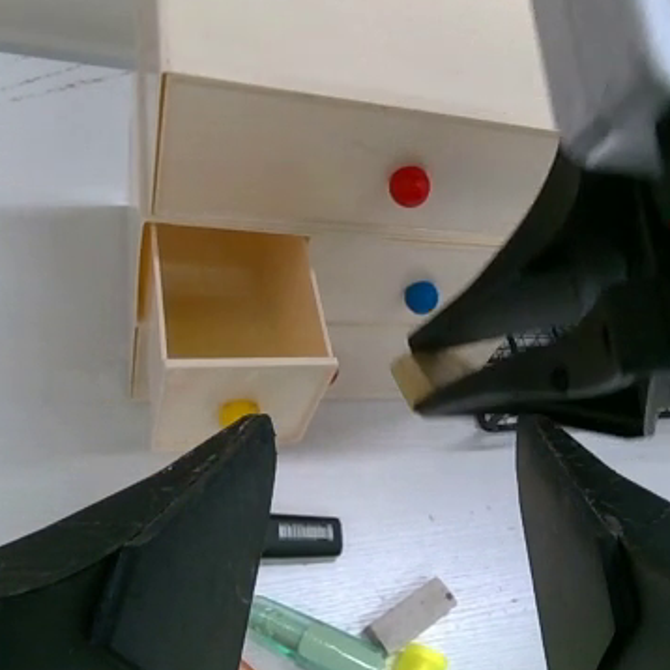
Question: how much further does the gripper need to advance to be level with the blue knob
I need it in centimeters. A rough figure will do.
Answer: 20 centimeters

